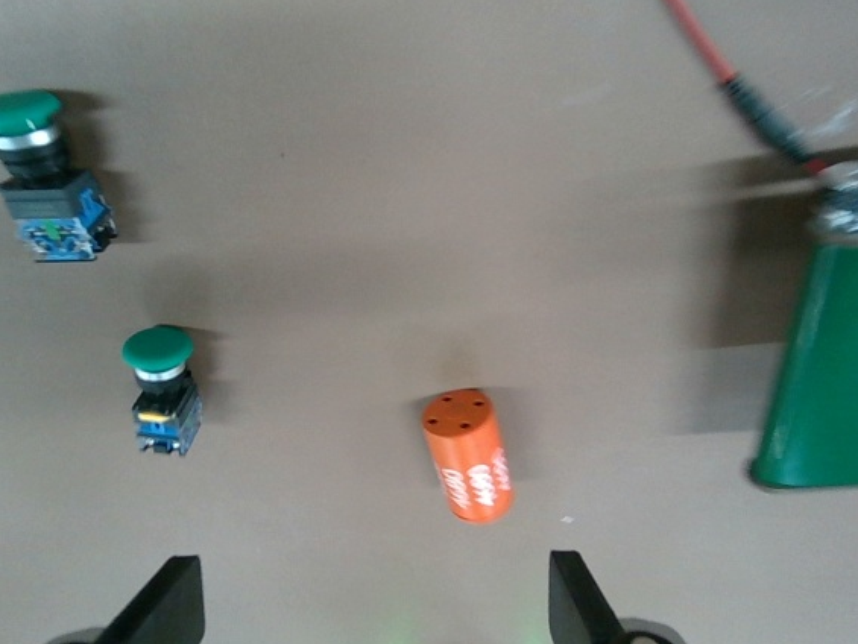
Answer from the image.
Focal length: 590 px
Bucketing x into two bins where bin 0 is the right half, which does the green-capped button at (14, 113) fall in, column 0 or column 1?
column 1
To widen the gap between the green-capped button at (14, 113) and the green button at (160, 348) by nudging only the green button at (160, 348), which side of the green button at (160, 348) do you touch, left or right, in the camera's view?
left
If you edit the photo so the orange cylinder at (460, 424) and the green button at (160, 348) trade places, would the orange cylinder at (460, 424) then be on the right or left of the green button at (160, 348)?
left
